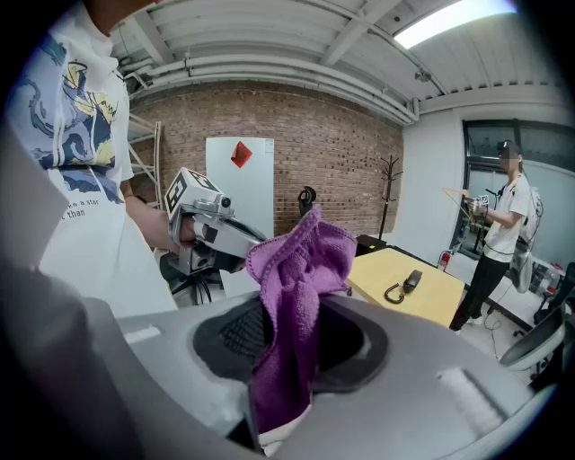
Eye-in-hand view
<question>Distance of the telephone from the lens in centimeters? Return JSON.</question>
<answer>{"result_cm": 44}</answer>
